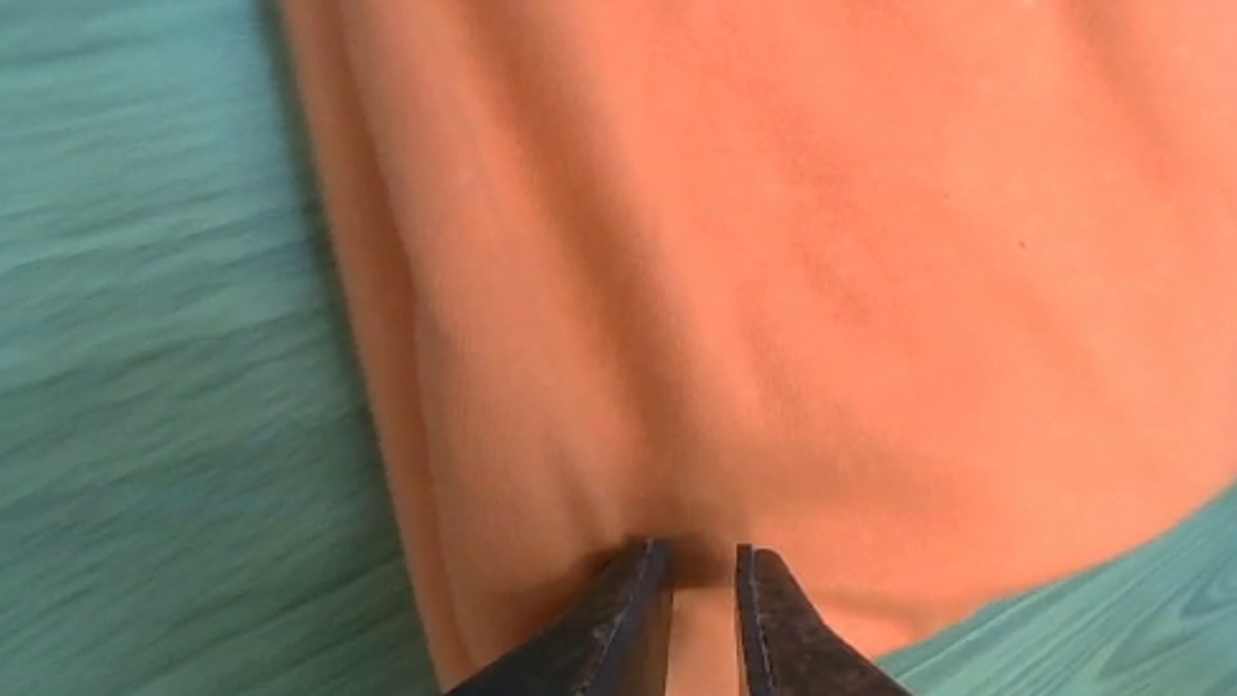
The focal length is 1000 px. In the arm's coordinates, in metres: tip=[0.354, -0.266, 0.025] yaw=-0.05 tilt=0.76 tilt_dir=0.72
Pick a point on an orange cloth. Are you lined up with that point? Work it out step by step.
Orange cloth: pixel (887, 207)
Spot straight below the gripper: (689, 556)
Gap right in the image ≈ 0.037 m
Gap up in the image ≈ 0.049 m
Image right, in the arm's axes = (cos(yaw), sin(yaw)) = (cos(-0.05), sin(-0.05)) = (0.999, -0.050)
Image up, in the arm's axes = (-sin(yaw), cos(yaw)) = (0.050, 0.999)
Move = gap right × image right + gap up × image up = 0.037 × (0.999, -0.050) + 0.049 × (0.050, 0.999) = (0.039, 0.047) m
Target = tip + move = (0.354, -0.266) + (0.039, 0.047) = (0.393, -0.219) m
Length of the move = √(0.039² + 0.047²) = 0.061 m
Lined up (within 0.02 m)? 0.061 ≥ 0.02, so no
